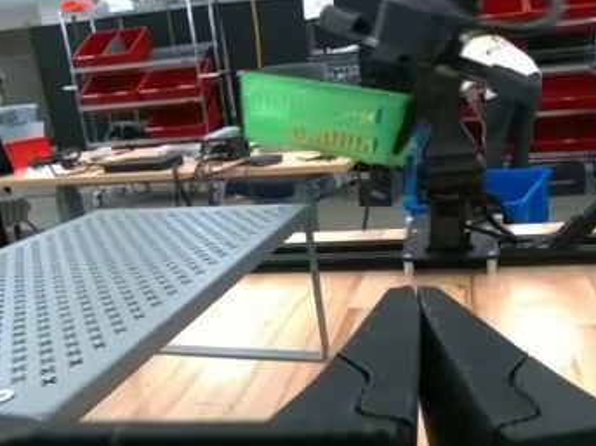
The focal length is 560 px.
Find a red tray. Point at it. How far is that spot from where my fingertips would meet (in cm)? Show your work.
Where the fingertips would meet: at (418, 316), depth ≈ 11.0 cm
Red tray: at (108, 89), depth ≈ 440.7 cm
Ahead = object depth - fingertip depth = 440.7 - 11.0 = 429.7 cm
Right of the fingertips ≈ -203.5 cm
Down from the fingertips ≈ -103.5 cm
Straight-line distance = √(ahead² + right² + down²) = √(429.7² + (-203.5)² + (-103.5)²) = 486.6 cm
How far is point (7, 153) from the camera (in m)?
2.421
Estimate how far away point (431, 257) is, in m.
0.739
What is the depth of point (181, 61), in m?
4.249
